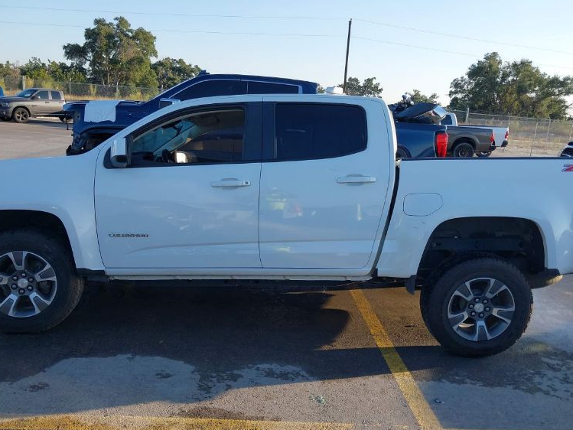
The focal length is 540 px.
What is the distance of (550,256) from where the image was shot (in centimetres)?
432

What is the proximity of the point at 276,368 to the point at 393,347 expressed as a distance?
109 centimetres

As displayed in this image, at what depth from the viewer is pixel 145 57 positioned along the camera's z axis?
52.3 meters

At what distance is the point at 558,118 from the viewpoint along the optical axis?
54.3 metres

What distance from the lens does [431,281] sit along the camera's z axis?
4.44 m

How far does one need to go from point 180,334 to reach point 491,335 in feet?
8.41

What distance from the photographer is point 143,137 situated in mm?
4472

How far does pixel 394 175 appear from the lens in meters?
4.29

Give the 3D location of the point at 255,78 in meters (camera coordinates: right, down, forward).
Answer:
(-0.53, -2.35, 9.40)

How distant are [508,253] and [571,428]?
1.61 meters

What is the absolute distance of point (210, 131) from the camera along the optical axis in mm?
4548

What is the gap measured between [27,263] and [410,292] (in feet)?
10.2

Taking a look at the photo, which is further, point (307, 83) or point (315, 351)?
point (307, 83)

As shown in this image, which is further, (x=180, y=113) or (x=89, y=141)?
(x=89, y=141)

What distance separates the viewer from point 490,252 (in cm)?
456

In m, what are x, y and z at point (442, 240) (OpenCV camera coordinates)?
(1.29, 0.21, 4.51)

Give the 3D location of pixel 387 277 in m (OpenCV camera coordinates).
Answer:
(0.82, 0.51, 4.45)

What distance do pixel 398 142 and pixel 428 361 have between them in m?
5.65

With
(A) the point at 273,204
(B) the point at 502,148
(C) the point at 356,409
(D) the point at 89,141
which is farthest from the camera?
(B) the point at 502,148

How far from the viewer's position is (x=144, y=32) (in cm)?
5153

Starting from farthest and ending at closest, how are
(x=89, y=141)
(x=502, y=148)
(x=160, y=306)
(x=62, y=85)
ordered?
(x=62, y=85) > (x=502, y=148) > (x=89, y=141) > (x=160, y=306)

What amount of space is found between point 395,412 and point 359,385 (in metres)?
0.39

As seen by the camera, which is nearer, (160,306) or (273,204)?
(273,204)
